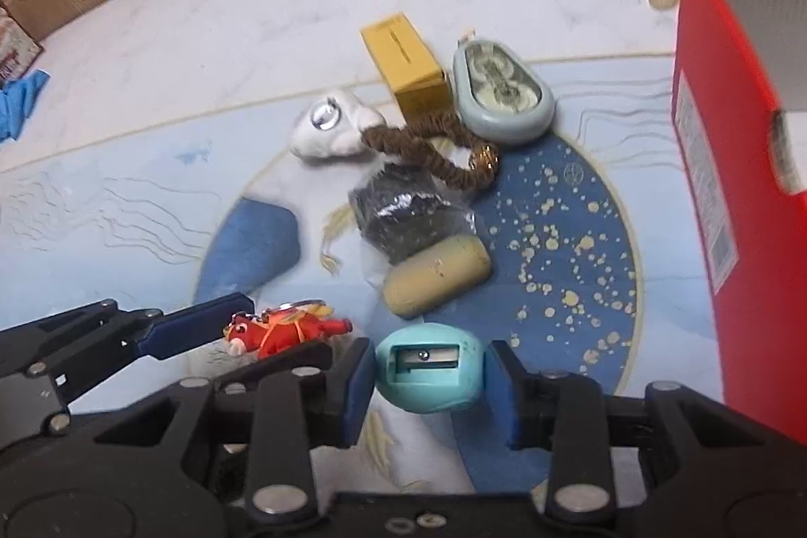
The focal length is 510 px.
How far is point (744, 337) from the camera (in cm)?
16.2
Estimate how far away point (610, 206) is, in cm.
24.6
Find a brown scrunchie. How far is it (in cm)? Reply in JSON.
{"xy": [407, 142], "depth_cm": 24.3}
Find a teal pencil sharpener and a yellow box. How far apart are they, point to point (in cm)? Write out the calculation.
Teal pencil sharpener: at (426, 366), depth ≈ 14.0 cm
Yellow box: at (403, 59), depth ≈ 29.1 cm
Gap across the image ≈ 14.0 cm
Depth gap = 29.1 - 14.0 = 15.1 cm
Straight-line distance = √(gap across the image² + depth gap²) = √(14.0² + 15.1²) = 20.6 cm
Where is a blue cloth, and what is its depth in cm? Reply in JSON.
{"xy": [2, 115], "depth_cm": 50.5}
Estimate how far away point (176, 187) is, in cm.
34.4
